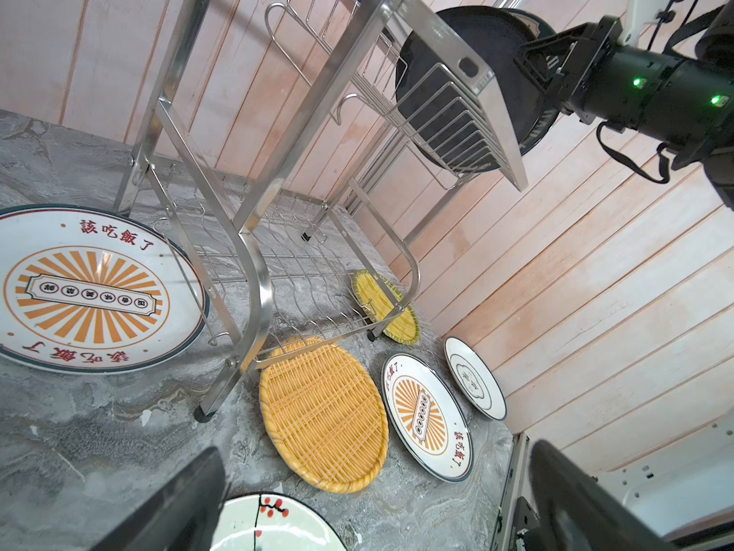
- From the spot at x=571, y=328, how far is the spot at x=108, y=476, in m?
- About 0.794 m.
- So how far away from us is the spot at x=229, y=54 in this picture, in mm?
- About 484 mm.
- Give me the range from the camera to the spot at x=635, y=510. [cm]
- About 35.7 cm.
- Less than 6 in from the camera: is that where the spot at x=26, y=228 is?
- No.
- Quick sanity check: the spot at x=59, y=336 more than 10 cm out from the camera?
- Yes.
